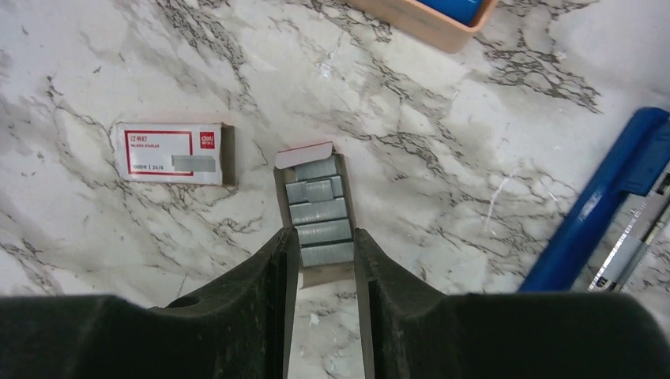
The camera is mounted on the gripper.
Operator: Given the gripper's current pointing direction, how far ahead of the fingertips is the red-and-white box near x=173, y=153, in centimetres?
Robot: It's 6.9 cm.
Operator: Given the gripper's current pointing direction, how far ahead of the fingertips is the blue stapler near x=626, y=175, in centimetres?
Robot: It's 3.9 cm.
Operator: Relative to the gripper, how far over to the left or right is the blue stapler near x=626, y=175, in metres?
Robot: Roughly 0.158 m to the right for the blue stapler near x=626, y=175.
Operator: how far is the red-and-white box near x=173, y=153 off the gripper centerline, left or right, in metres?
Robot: Something like 0.094 m to the left.
